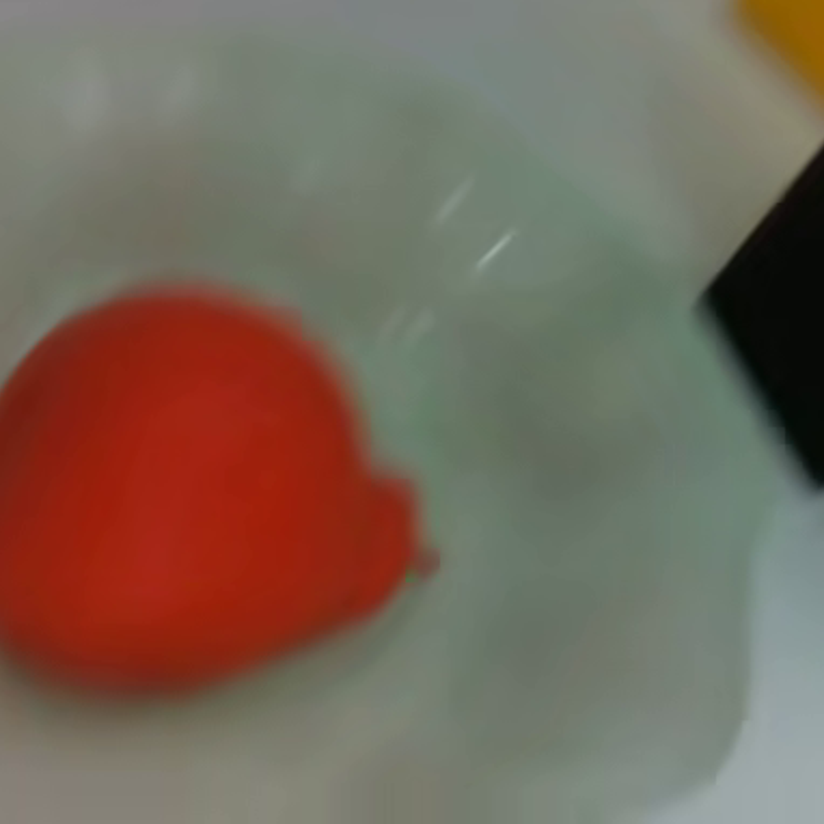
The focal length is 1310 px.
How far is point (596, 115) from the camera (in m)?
0.440
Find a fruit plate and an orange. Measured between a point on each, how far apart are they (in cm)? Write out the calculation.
Fruit plate: at (622, 438), depth ≈ 34.8 cm
Orange: at (169, 490), depth ≈ 24.0 cm
Difference across the image ≈ 8.7 cm
Depth difference = 34.8 − 24.0 = 10.8 cm
Total distance = √(difference across the image² + depth difference²) = √(8.7² + 10.8²) = 13.9 cm
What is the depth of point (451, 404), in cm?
34.2
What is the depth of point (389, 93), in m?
0.365
